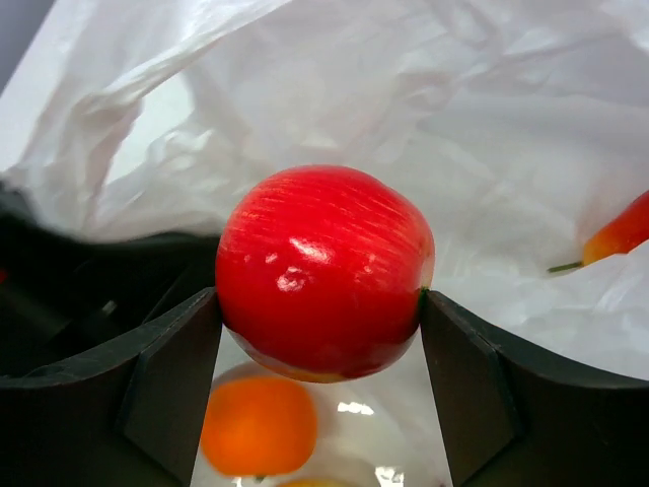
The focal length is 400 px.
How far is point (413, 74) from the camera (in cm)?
33.5
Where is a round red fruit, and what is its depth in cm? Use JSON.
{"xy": [325, 269], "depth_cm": 12.5}
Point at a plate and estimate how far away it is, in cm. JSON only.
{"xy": [384, 446], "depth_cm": 26.9}
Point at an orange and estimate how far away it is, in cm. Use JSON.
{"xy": [259, 426], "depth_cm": 23.2}
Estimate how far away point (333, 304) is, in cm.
12.5
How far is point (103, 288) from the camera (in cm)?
17.2
